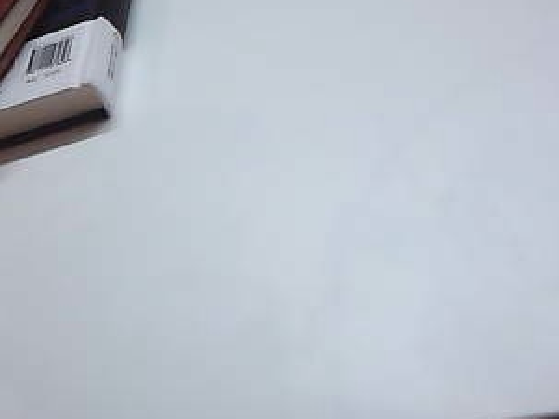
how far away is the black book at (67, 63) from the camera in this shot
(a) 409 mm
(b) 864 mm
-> (a)
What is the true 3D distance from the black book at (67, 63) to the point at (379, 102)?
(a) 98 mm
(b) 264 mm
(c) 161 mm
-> (c)
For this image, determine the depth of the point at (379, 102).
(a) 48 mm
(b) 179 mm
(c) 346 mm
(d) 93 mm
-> (c)
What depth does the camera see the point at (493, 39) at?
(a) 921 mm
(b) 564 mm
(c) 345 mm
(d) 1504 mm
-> (c)
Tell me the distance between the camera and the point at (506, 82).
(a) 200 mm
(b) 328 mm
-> (b)
